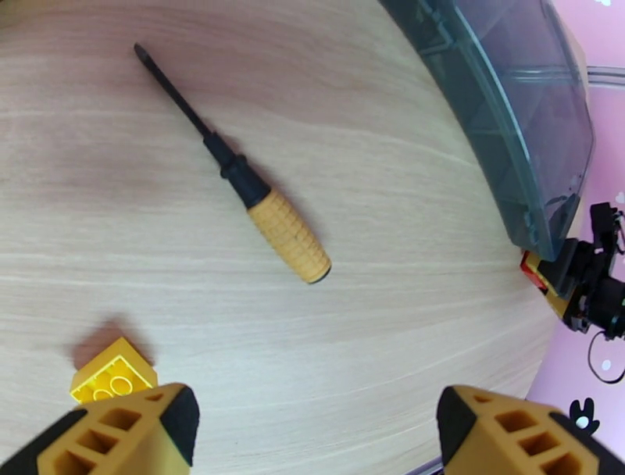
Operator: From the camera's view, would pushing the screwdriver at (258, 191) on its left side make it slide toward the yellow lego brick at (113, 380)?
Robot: no
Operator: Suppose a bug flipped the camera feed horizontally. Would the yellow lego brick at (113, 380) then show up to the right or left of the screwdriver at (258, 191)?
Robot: right
